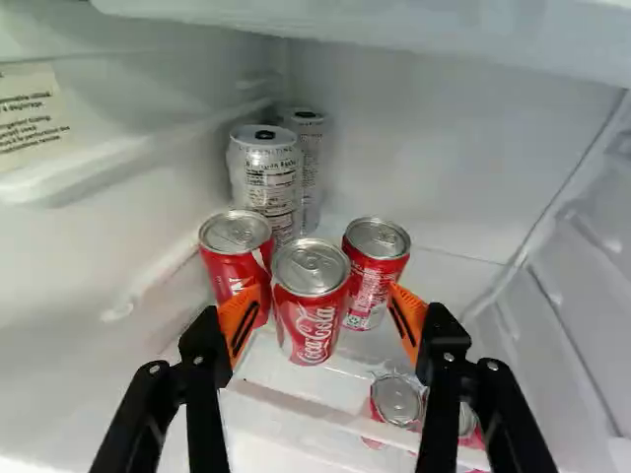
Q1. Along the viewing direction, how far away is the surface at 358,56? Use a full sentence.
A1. Relative to the camera, the surface at 358,56 sits at a depth of 25.5 centimetres.

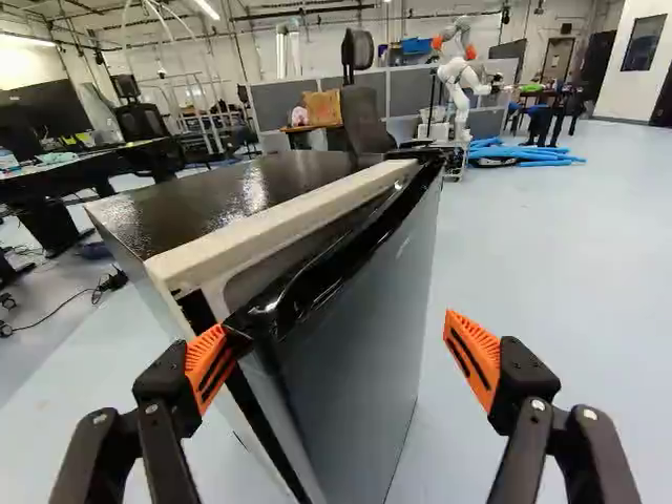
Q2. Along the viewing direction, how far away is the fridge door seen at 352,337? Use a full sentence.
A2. Relative to the camera, the fridge door seen at 352,337 sits at a depth of 23.9 centimetres.

